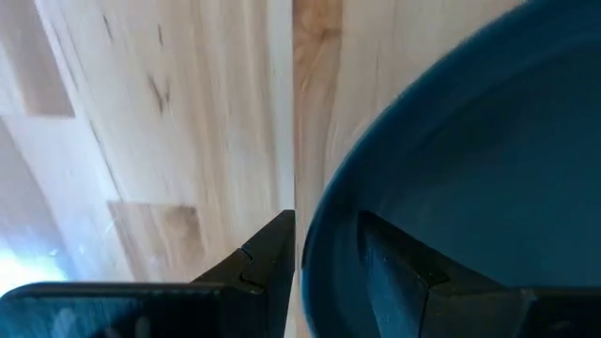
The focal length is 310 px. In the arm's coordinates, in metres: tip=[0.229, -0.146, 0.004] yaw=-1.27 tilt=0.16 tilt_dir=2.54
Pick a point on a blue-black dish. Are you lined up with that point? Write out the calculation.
Blue-black dish: at (488, 169)
Going straight down, the gripper lands at: (330, 224)
Offset right in the image ~ 0.057 m
Offset up in the image ~ 0.018 m
Image right, in the arm's axes = (cos(yaw), sin(yaw)) = (cos(-1.27), sin(-1.27)) = (0.296, -0.955)
Image up, in the arm's axes = (-sin(yaw), cos(yaw)) = (0.955, 0.296)
Move = offset right * image right + offset up * image up = 0.057 * (0.296, -0.955) + 0.018 * (0.955, 0.296) = (0.034, -0.049) m
New position = tip + move = (0.229, -0.146) + (0.034, -0.049) = (0.263, -0.195) m
Distance to move = sqrt(0.034**2 + (-0.049)**2) = 0.060 m
Lined up (within 0.02 m)? 0.060 >= 0.02, so no
